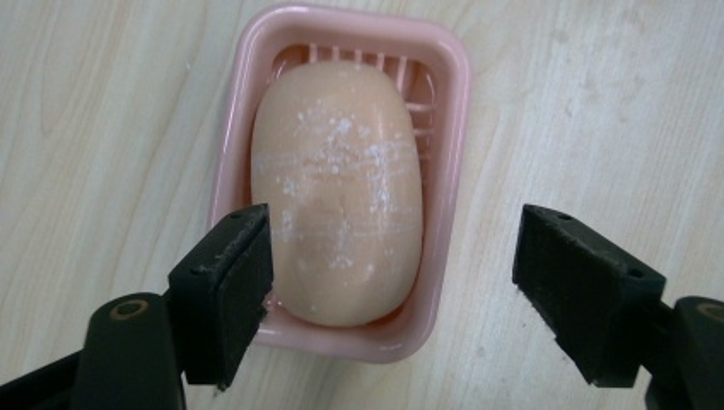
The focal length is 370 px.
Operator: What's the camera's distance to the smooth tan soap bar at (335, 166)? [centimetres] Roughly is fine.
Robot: That's 12 cm.
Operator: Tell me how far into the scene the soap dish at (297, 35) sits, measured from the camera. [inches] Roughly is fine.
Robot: About 5 in.
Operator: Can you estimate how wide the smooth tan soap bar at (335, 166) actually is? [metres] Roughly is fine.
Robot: The smooth tan soap bar at (335, 166): about 0.05 m.
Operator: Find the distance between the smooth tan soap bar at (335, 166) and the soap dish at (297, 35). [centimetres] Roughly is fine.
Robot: 6 cm or so.
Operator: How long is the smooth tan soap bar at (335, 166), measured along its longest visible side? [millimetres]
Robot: It measures roughly 89 mm.
